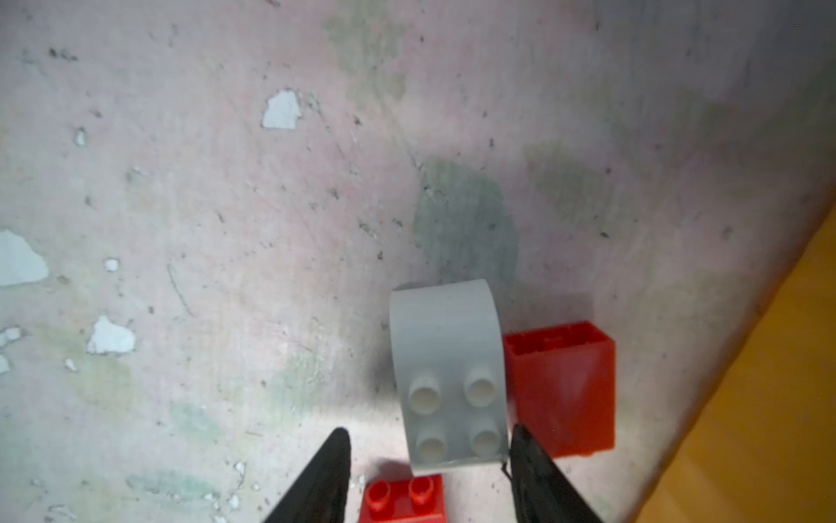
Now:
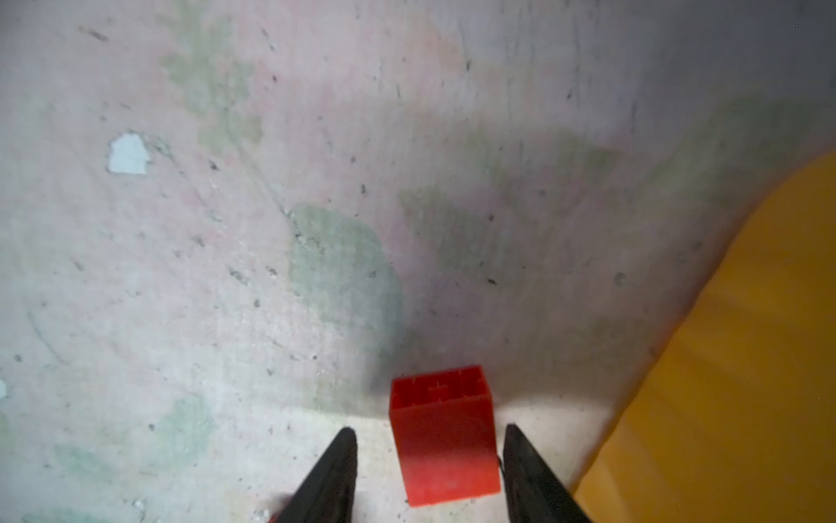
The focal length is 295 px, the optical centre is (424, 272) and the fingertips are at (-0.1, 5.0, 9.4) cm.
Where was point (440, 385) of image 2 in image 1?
[553, 337]
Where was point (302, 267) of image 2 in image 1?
[426, 219]
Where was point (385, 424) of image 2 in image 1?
[496, 377]
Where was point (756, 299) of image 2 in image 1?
out of view
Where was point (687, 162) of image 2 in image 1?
[797, 115]
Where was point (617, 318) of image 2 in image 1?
[723, 274]
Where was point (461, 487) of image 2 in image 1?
[575, 440]
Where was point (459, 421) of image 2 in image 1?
[579, 368]
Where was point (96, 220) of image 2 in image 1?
[243, 173]
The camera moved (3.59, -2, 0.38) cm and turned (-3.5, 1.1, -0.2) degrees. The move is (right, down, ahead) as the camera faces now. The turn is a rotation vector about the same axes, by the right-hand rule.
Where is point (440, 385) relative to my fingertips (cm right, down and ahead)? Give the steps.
Match in image 1: (553, 337)
Lens distortion: small
Without the rotation = (553, 337) rotated by (3.5, -1.1, 0.2) degrees = (545, 318)
Disparity in x = 545 − 440 = 105 px
Pixels from centre = 545 − 424 = 121 px
Depth = (focal length × move right − pixels from centre × move ahead) ÷ disparity = (295 × 3.59 − 121 × 0.38) ÷ 105 = (1059.05 − 45.98) ÷ 105 = 1013.07 ÷ 105 = 9.6 cm
Right of the camera ≈ 0.5 cm
Down from the camera ≈ 3.5 cm
Offset = (right, down, depth) − fingertips = (0.5, 3.5, 9.6) − (-0.1, 5.0, 9.4) = (0.6, -1.5, 0.2) cm
Between the fingers? maybe
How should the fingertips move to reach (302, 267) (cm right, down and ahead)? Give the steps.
Match in image 1: (426, 219)
Lens distortion: small
Without the rotation = (426, 219) rotated by (3.5, -1.1, 0.2) degrees = (421, 200)
Disparity in x = 421 − 302 = 119 px
Pixels from centre = 421 − 424 = -3 px
Depth = (focal length × move right − pixels from centre × move ahead) ÷ disparity = (295 × 3.59 − (-3) × 0.38) ÷ 119 = (1059.05 − (-1.14)) ÷ 119 = 1060.19 ÷ 119 = 8.9 cm
Right of the camera = (x − centre x) × depth ÷ focal length = (302 − 424) × 8.9 ÷ 295 = -3.7 cm
Down from the camera = (y − centre y) × depth ÷ focal length = (267 − 272) × 8.9 ÷ 295 = -0.2 cm
Offset = (right, down, depth) − fingertips = (-3.7, -0.2, 8.9) − (-0.1, 5.0, 9.4) = (-3.6, -5.2, -0.5) cm
Between the fingers? no
